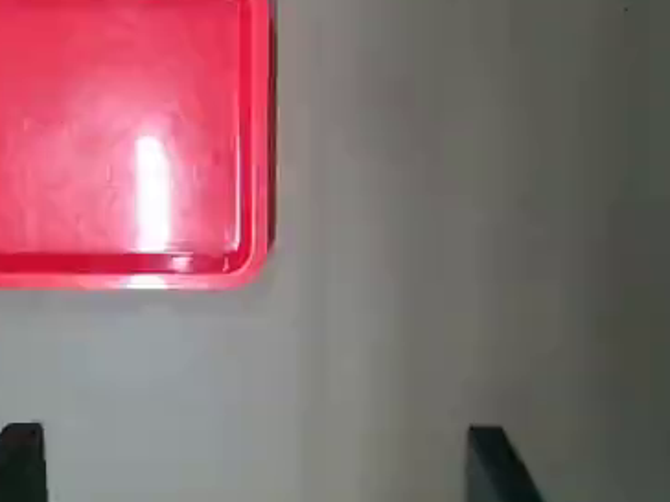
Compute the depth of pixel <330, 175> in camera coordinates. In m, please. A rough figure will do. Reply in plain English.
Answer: 0.61 m or so.
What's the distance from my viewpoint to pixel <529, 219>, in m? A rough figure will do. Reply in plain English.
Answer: It's about 0.63 m away.
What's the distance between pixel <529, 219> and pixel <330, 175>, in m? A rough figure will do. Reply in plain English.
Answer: Roughly 0.18 m in a straight line.
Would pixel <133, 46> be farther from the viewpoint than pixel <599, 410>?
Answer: No
